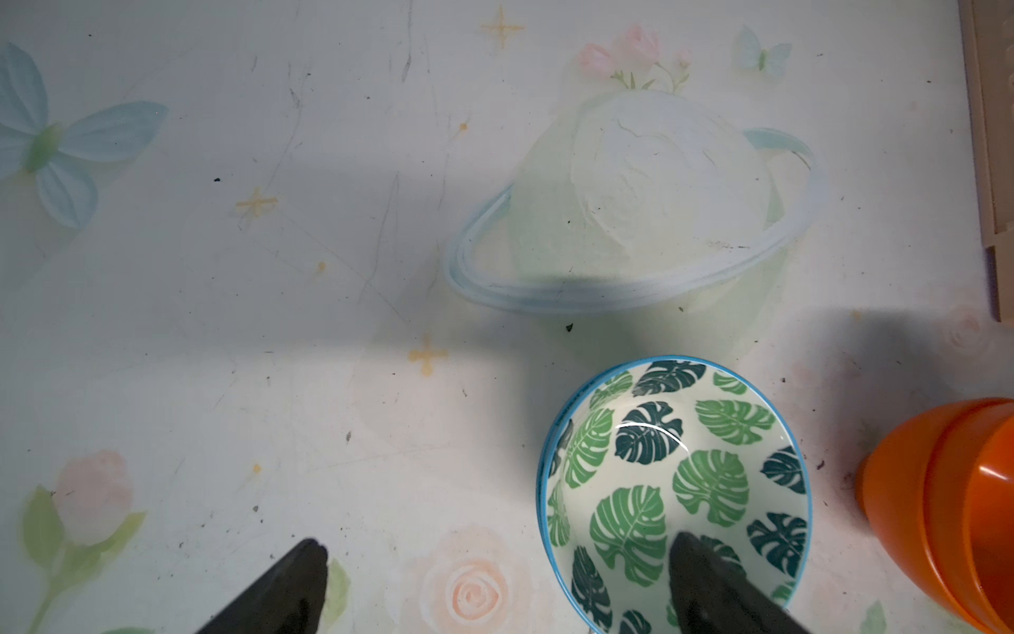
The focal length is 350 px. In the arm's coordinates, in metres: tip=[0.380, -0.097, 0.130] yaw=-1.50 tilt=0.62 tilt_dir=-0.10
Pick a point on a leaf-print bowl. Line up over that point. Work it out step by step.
Leaf-print bowl: pixel (670, 452)
Where the gripper would land: (474, 453)
Error right in the image ≈ 0.111 m
Error up in the image ≈ 0.001 m
Image right, in the arm's axes = (cos(yaw), sin(yaw)) = (cos(-1.50), sin(-1.50)) = (0.071, -0.997)
Image up, in the arm's axes = (-sin(yaw), cos(yaw)) = (0.997, 0.071)
Move = error right × image right + error up × image up = 0.111 × (0.071, -0.997) + 0.001 × (0.997, 0.071) = (0.009, -0.111) m
New position = tip + move = (0.380, -0.097) + (0.009, -0.111) = (0.389, -0.208) m
Length of the move = √(0.009² + (-0.111)²) = 0.111 m
Already lined up (within 0.02 m)? 0.111 ≥ 0.02, so no
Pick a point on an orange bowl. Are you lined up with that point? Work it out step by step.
Orange bowl: pixel (892, 469)
Where the gripper would land: (474, 453)
Error right in the image ≈ 0.235 m
Error up in the image ≈ -0.008 m
Image right, in the arm's axes = (cos(yaw), sin(yaw)) = (cos(-1.50), sin(-1.50)) = (0.071, -0.997)
Image up, in the arm's axes = (-sin(yaw), cos(yaw)) = (0.997, 0.071)
Move = error right × image right + error up × image up = 0.235 × (0.071, -0.997) + (-0.008) × (0.997, 0.071) = (0.009, -0.235) m
New position = tip + move = (0.380, -0.097) + (0.009, -0.235) = (0.389, -0.332) m
Length of the move = √(0.009² + (-0.235)²) = 0.235 m
Lined up (within 0.02 m)? 0.235 ≥ 0.02, so no
